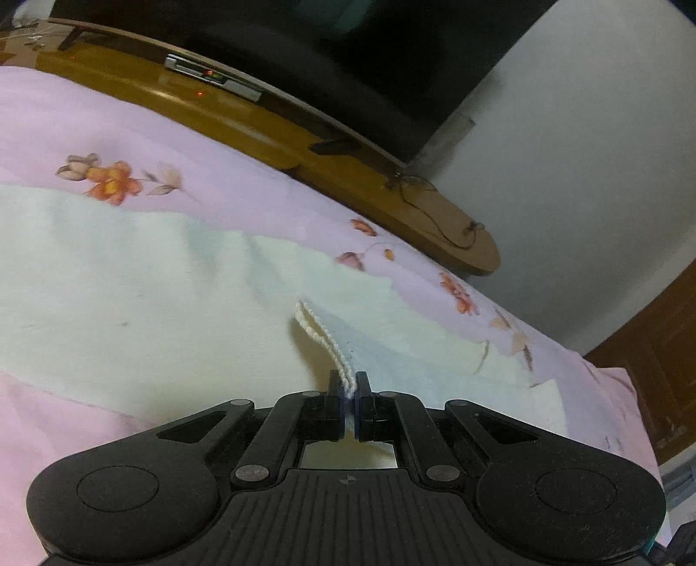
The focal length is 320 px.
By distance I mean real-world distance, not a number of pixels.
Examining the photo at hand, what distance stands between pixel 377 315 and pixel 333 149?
0.572m

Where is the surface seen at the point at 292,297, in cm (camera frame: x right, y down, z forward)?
(-3.7, -0.1, 21.4)

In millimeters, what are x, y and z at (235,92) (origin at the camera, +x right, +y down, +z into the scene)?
(-268, -488, 623)

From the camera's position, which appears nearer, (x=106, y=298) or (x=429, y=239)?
(x=106, y=298)

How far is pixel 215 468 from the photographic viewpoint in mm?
63

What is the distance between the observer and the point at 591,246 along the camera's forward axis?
1141mm

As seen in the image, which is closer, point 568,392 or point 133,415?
point 133,415

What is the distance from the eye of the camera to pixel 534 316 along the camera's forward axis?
1431 millimetres

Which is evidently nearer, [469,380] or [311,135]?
[469,380]

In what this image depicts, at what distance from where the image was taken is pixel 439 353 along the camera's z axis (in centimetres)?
27.9

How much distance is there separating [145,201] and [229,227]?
0.214ft

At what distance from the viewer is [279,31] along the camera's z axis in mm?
515

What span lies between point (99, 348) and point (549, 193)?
4.324 ft

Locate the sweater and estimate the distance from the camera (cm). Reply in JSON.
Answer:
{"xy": [131, 279], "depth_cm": 14.5}

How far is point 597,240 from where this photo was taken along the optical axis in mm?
1119

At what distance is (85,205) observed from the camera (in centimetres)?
14.7

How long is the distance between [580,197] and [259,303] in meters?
1.329

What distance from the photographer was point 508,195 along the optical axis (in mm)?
1036
